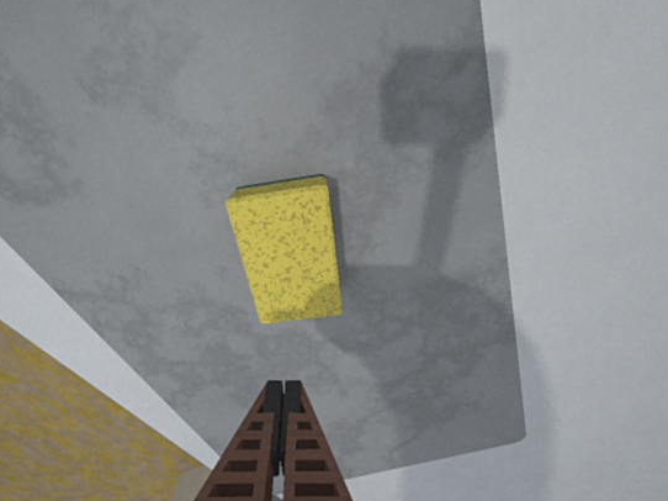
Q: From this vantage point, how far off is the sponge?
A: ~18.8 cm
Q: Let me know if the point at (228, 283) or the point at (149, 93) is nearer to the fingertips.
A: the point at (228, 283)
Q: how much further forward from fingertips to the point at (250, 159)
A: ~12.1 cm
